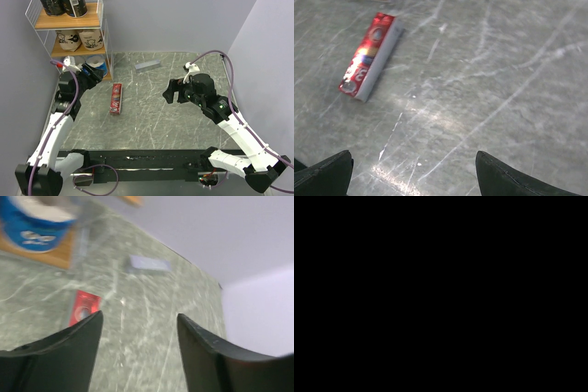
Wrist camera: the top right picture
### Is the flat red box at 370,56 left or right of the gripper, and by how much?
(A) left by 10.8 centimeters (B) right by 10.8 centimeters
(A) left by 10.8 centimeters

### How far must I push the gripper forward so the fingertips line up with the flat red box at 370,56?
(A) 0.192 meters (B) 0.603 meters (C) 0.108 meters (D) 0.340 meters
(D) 0.340 meters

